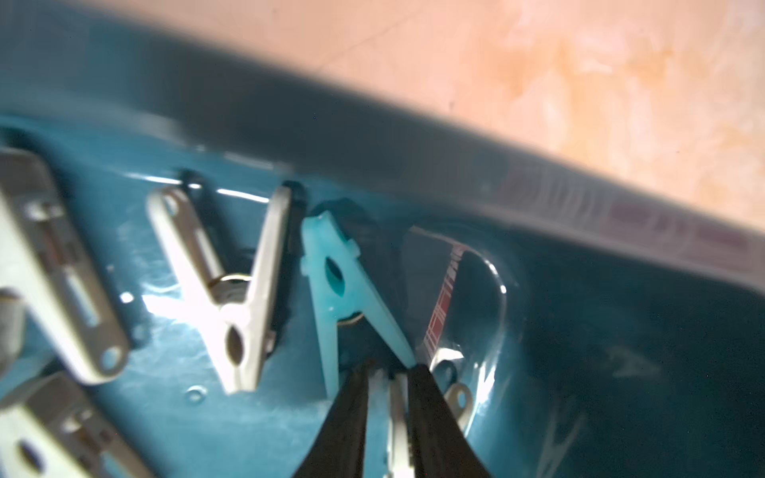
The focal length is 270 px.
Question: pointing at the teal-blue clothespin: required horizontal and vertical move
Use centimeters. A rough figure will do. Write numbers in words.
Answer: Left: one centimetre and up: four centimetres

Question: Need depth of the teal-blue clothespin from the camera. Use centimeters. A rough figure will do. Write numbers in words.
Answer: Eight centimetres

